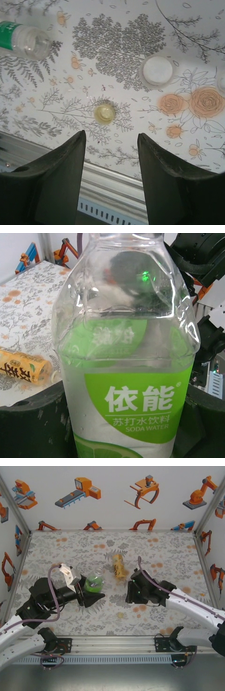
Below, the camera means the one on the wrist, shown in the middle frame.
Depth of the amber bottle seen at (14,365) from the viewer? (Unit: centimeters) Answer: roughly 42.8 centimeters
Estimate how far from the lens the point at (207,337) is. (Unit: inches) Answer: roughly 18.1 inches
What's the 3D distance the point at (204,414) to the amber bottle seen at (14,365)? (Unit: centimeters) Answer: roughly 44.7 centimeters
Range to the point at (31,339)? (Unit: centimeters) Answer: roughly 55.6 centimeters
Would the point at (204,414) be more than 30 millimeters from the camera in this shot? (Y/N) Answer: Y
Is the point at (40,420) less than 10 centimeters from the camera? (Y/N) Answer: Y
